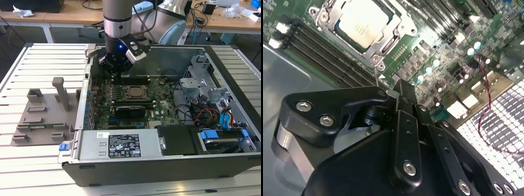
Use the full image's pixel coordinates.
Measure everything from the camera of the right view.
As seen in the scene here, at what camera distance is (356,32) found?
0.176 m

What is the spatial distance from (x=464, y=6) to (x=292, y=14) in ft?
0.597

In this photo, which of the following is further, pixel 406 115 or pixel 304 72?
pixel 304 72

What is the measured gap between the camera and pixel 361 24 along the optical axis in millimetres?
172

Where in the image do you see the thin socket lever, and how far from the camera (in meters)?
(375, 75), 0.209 meters

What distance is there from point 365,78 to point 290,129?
0.147 metres

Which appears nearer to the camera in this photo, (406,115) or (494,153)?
(406,115)

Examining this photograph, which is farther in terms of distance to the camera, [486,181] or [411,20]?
[411,20]

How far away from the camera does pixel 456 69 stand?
0.206m

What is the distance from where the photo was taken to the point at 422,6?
0.170 meters

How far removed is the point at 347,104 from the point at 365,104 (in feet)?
0.046

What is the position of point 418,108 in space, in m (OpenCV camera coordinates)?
(0.019, 0.008, 0.124)

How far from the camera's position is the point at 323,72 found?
20.6cm

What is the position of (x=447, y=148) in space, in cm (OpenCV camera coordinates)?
(2.9, 2.7, 8.5)

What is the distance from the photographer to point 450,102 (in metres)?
0.207

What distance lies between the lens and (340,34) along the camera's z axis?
0.592 feet

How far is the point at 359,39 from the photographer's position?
0.591 ft

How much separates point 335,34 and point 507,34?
19.9 centimetres
